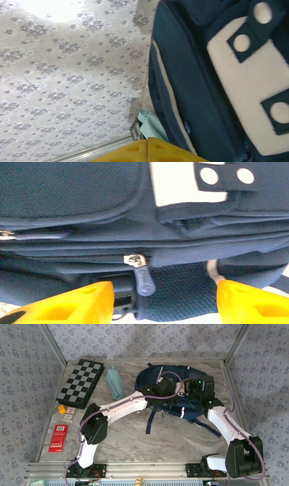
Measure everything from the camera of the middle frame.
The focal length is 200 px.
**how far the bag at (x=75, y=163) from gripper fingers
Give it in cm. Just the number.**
9.9

